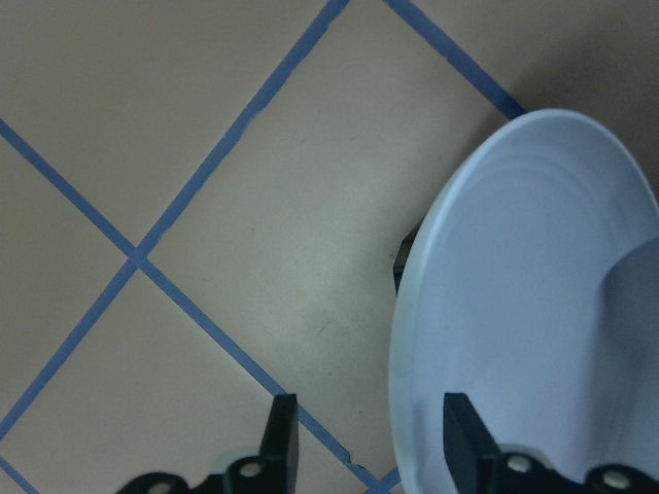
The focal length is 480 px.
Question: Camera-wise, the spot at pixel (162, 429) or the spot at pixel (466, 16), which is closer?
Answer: The spot at pixel (466, 16)

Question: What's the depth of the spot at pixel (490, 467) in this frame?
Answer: Around 11.4 cm

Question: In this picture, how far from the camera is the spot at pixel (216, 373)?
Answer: Around 34.4 cm

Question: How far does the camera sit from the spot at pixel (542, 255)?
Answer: Around 21.2 cm

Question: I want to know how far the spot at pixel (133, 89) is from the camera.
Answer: Around 31.4 cm

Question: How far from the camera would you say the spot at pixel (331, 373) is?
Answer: Around 32.6 cm

